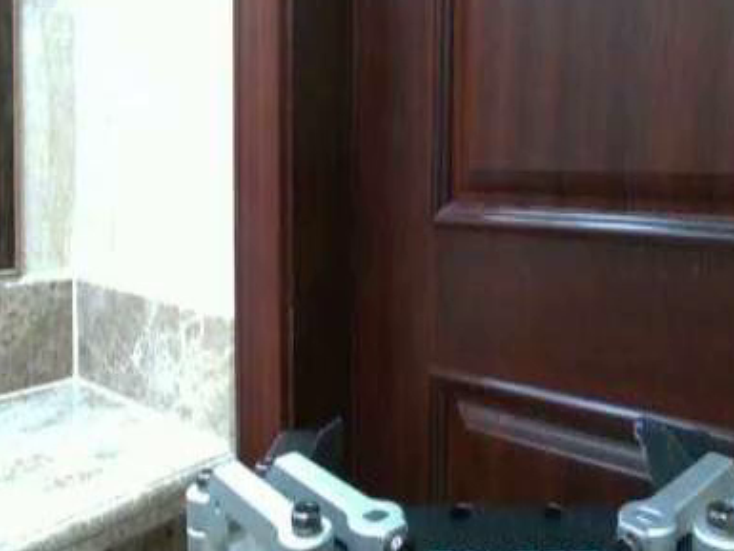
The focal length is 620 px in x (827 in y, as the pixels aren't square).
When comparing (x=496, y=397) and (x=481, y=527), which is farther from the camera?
(x=496, y=397)

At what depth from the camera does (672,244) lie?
0.537m

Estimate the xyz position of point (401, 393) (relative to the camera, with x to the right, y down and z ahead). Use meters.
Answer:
(0.045, 0.106, 0.756)

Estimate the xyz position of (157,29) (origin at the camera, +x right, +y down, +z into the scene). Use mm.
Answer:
(-276, -249, 867)

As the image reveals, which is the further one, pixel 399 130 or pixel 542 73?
pixel 399 130

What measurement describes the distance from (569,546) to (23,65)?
996 millimetres

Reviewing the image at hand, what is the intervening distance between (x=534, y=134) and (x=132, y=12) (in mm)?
595

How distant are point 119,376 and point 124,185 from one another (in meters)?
0.200

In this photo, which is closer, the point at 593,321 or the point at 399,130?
the point at 593,321

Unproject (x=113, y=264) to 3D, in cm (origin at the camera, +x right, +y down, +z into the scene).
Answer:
(-35.6, -1.5, 95.1)

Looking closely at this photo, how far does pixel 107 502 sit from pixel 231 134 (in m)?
0.328

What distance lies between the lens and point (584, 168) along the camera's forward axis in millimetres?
588

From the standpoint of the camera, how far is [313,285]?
745 mm

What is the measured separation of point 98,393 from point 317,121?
45.5 centimetres

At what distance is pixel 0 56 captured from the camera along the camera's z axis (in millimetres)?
899

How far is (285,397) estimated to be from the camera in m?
0.730

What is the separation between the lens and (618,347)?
57.8cm

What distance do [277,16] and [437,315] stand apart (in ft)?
1.004

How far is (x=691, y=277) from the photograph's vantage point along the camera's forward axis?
52.9 centimetres

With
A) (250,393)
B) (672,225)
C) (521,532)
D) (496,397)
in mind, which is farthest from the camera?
(250,393)

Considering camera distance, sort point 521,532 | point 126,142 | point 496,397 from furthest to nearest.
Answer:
point 126,142, point 496,397, point 521,532

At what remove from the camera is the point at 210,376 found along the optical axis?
793 millimetres

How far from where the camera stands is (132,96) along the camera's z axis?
911 millimetres
